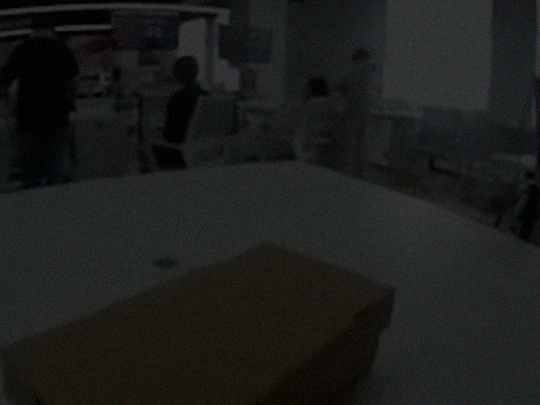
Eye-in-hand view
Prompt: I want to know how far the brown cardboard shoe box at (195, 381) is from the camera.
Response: 9.7 in

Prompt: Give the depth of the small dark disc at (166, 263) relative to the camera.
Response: 24.4 in

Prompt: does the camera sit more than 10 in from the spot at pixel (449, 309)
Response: yes

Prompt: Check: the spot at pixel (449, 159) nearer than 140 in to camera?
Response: no

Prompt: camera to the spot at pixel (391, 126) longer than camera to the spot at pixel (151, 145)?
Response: yes

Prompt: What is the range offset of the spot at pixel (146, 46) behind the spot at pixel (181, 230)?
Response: 100.3 in

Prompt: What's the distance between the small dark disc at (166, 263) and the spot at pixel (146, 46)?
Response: 123.2 in

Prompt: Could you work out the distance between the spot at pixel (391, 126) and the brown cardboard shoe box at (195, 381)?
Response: 199.5 in

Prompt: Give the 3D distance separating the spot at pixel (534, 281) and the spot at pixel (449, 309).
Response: 9.2 in

